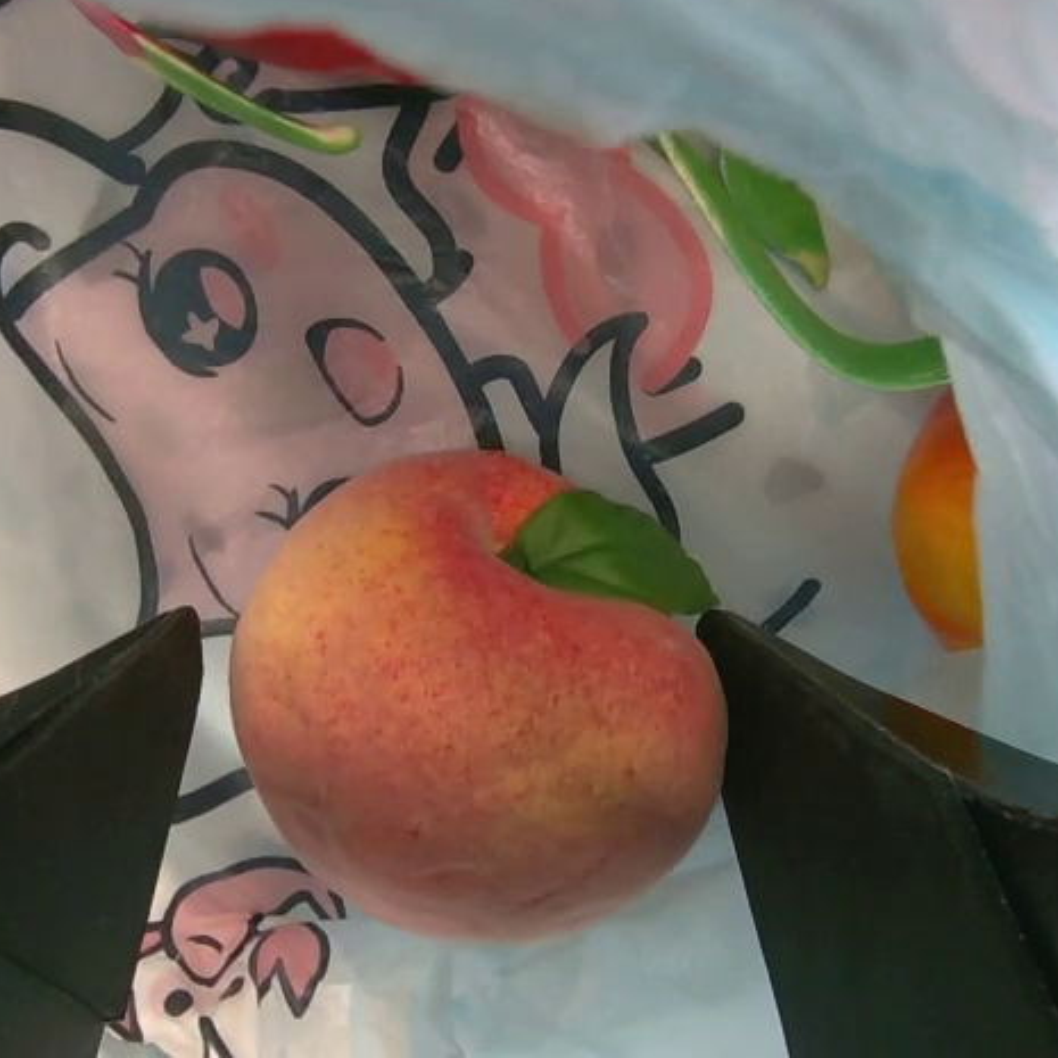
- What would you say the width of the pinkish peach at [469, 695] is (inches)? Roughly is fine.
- 3 inches
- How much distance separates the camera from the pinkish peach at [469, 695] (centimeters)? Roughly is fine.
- 11 centimeters
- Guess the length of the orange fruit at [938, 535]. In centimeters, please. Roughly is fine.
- 4 centimeters
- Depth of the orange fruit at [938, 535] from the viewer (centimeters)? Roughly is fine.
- 15 centimeters
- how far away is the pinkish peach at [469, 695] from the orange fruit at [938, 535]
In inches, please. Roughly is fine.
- 4 inches
